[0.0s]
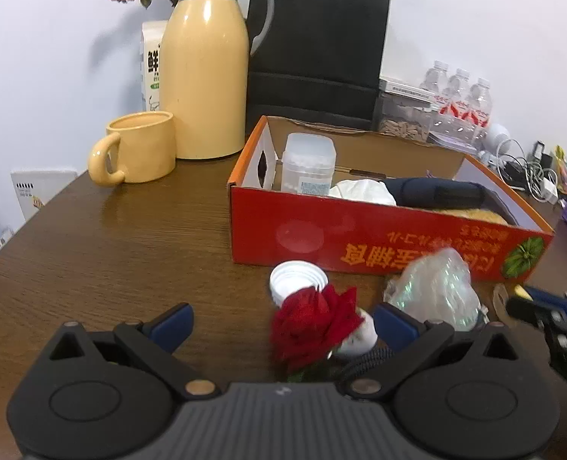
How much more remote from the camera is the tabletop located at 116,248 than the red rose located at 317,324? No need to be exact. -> It's 93 millimeters deeper.
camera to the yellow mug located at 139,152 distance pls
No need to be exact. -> The yellow mug located at 139,152 sits about 309 millimeters away.
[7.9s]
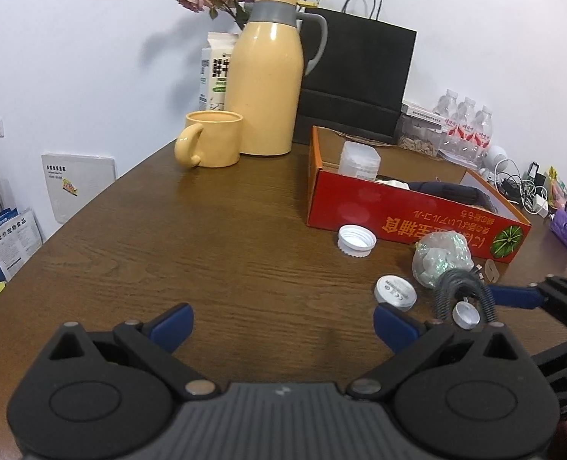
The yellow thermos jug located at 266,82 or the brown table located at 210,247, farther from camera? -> That's the yellow thermos jug.
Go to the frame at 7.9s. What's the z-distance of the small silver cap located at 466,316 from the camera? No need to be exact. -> It's about 190 millimeters away.
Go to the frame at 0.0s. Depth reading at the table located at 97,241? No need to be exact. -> Depth: 233 millimeters.
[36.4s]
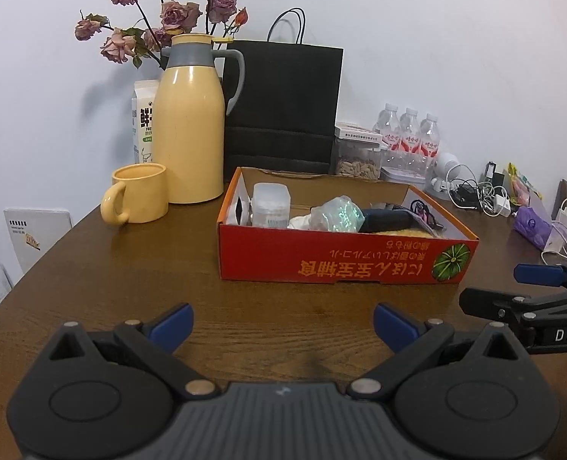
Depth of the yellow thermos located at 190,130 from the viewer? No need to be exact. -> The yellow thermos located at 190,130 sits about 438 millimeters away.
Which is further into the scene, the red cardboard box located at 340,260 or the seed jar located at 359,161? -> The seed jar is the more distant one.
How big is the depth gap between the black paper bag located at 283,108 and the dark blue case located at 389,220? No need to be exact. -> About 231 millimeters.
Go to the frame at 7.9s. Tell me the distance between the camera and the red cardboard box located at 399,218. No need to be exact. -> Somewhere near 300 millimeters.
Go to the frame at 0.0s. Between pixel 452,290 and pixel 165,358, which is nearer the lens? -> pixel 165,358
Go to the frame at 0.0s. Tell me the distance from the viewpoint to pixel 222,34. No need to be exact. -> About 312 millimeters from the camera.
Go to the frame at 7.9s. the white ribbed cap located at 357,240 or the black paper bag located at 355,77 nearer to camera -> The white ribbed cap is closest.
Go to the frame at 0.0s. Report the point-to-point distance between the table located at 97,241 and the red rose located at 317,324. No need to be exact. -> Close to 223 millimeters.
